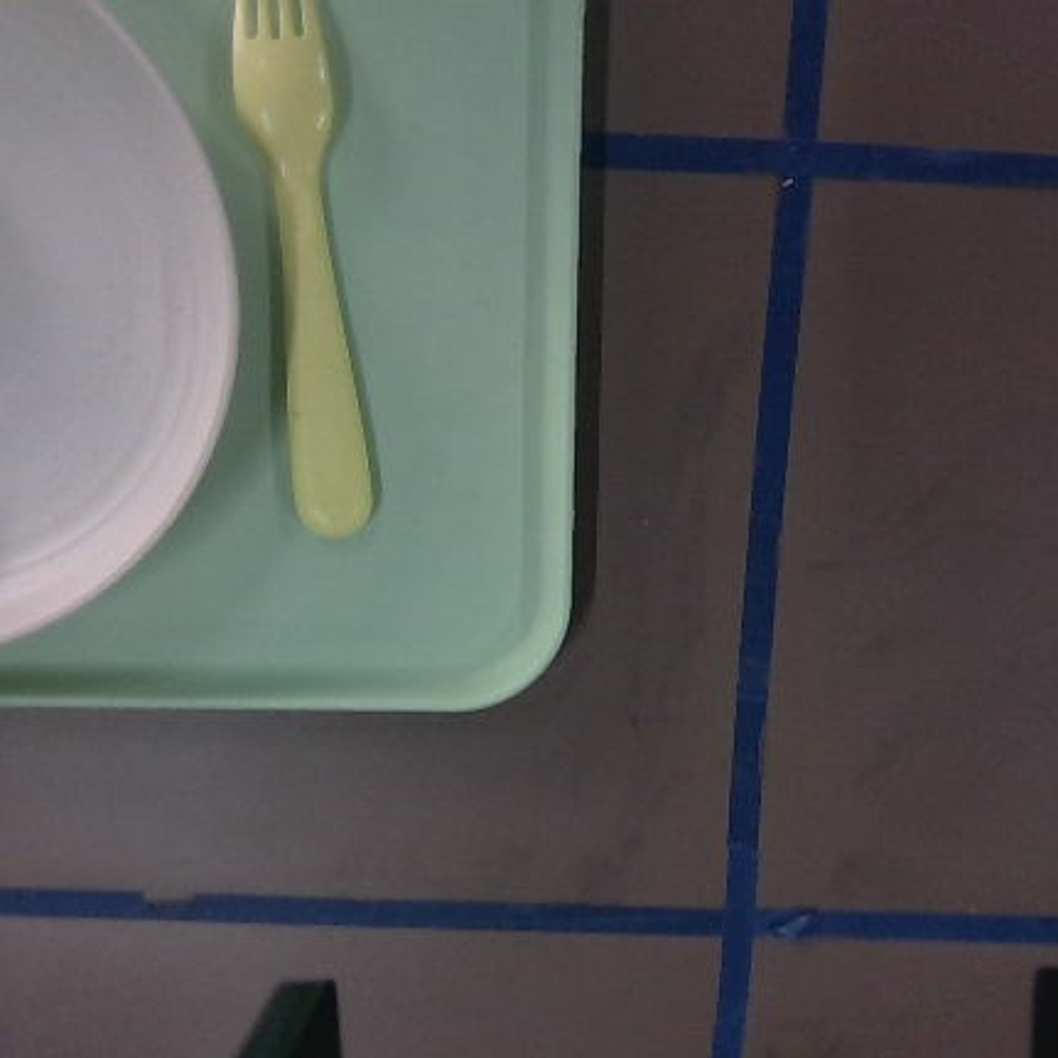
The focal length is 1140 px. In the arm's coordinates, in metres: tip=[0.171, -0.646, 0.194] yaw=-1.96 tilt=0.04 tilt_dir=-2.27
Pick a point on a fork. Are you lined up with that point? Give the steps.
Fork: pixel (281, 50)
Spot straight below the gripper: (614, 706)
Error right in the picture ≈ -0.088 m
Error up in the picture ≈ 0.188 m
Picture right, in the arm's axes = (cos(yaw), sin(yaw)) = (cos(-1.96), sin(-1.96)) = (-0.379, -0.925)
Picture up, in the arm's axes = (-sin(yaw), cos(yaw)) = (0.925, -0.379)
Move = error right · picture right + error up · picture up = -0.088 · (-0.379, -0.925) + 0.188 · (0.925, -0.379) = (0.207, 0.010) m
Goal = tip + move = (0.171, -0.646) + (0.207, 0.010) = (0.378, -0.636) m
Distance to move = √(0.207² + 0.010²) = 0.207 m
Lined up (within 0.02 m)? 0.207 ≥ 0.02, so no
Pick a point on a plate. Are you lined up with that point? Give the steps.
Plate: pixel (89, 308)
Spot straight below the gripper: (614, 706)
Error right in the picture ≈ -0.146 m
Error up in the picture ≈ 0.122 m
Picture right, in the arm's axes = (cos(yaw), sin(yaw)) = (cos(-1.96), sin(-1.96)) = (-0.379, -0.925)
Picture up, in the arm's axes = (-sin(yaw), cos(yaw)) = (0.925, -0.379)
Move = error right · picture right + error up · picture up = -0.146 · (-0.379, -0.925) + 0.122 · (0.925, -0.379) = (0.168, 0.089) m
Goal = tip + move = (0.171, -0.646) + (0.168, 0.089) = (0.339, -0.557) m
Distance to move = √(0.168² + 0.089²) = 0.190 m
Lined up (within 0.02 m)? 0.190 ≥ 0.02, so no
